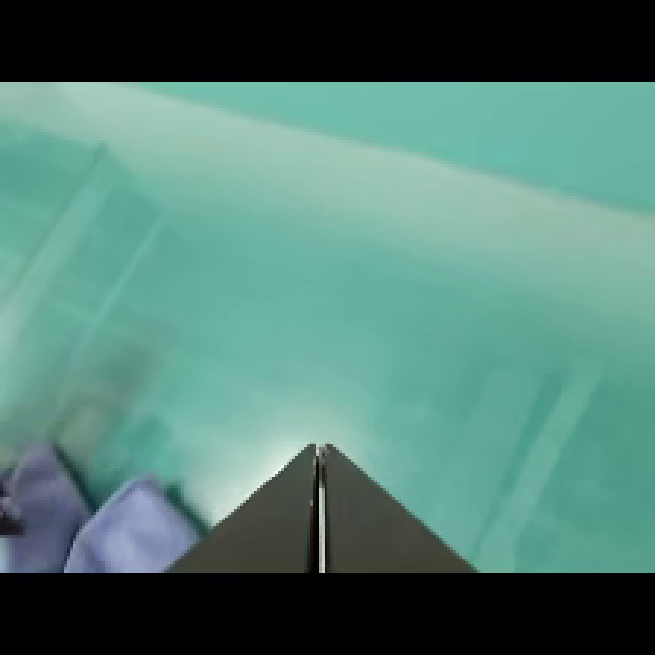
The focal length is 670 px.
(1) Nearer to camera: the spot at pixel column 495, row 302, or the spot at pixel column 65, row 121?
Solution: spot at pixel column 495, row 302
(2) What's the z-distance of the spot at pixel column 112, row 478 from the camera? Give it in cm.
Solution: 61.8
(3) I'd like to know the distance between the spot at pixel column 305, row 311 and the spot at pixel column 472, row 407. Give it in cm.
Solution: 17.7
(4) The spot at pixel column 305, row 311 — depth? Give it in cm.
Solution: 63.0
